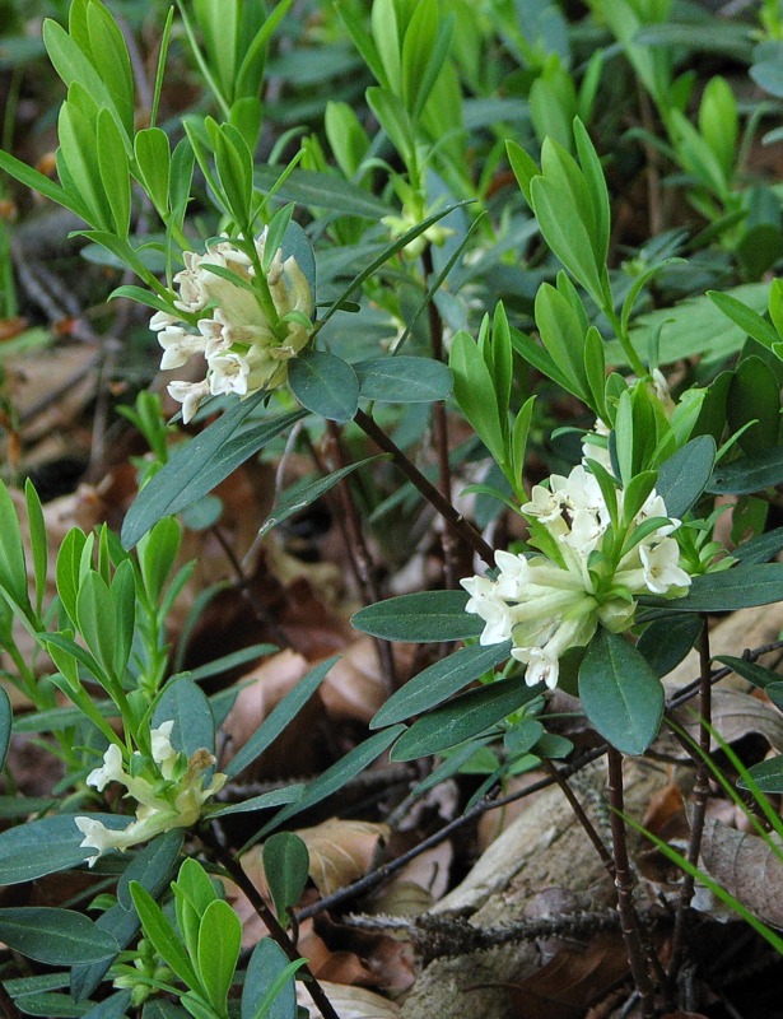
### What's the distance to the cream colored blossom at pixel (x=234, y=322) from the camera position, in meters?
0.34 meters

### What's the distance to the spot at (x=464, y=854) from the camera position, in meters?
0.50 meters

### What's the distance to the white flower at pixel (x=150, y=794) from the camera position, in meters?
0.35 meters

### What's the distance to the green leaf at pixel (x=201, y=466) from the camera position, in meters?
0.35 meters

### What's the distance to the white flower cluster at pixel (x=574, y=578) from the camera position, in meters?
0.32 meters

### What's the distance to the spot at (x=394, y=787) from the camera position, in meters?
0.52 meters

